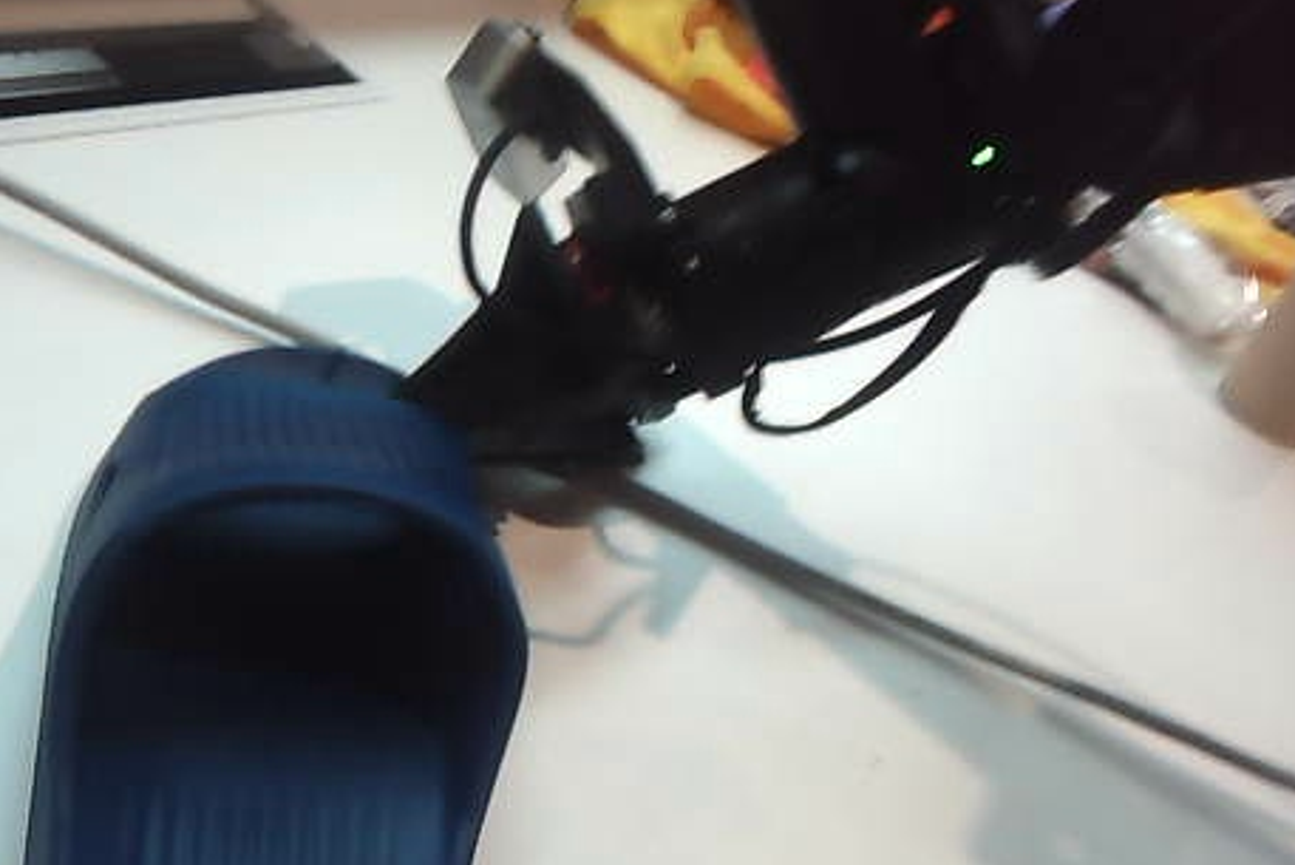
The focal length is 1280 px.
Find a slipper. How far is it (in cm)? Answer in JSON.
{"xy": [290, 639], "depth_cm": 32.3}
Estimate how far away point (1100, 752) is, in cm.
44.2
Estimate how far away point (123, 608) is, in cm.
31.0
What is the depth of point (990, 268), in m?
0.361
